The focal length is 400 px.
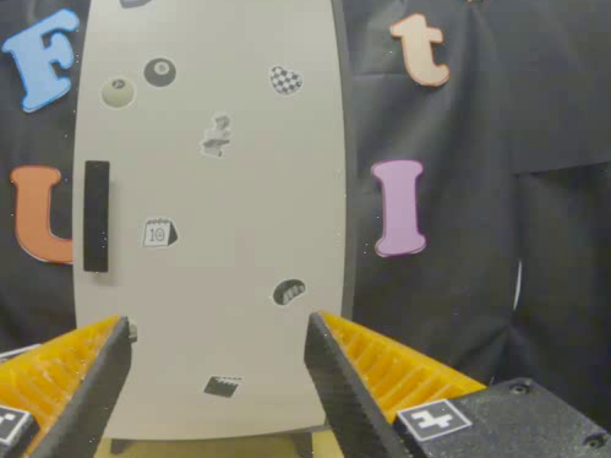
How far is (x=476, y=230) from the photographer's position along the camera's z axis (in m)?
1.16

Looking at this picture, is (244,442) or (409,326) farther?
(409,326)

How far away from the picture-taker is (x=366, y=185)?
112.6cm

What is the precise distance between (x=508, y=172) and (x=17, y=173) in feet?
4.73

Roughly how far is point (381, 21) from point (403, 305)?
3.230 feet

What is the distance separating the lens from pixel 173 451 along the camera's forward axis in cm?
63.5

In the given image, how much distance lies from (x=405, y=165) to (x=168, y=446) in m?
0.99

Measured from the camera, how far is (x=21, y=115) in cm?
86.4

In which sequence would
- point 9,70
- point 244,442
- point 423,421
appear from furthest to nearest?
point 9,70
point 244,442
point 423,421

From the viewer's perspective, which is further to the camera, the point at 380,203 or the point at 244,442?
the point at 380,203

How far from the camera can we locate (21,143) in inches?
34.18

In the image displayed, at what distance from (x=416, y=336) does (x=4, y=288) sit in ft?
3.99

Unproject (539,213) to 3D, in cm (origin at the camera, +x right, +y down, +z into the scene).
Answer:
(71.9, -2.2, 107.1)

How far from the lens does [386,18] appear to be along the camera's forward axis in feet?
3.56

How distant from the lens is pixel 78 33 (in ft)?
2.80

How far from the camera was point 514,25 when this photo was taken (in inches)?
39.09

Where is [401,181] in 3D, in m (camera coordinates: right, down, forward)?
(0.278, -0.146, 1.128)
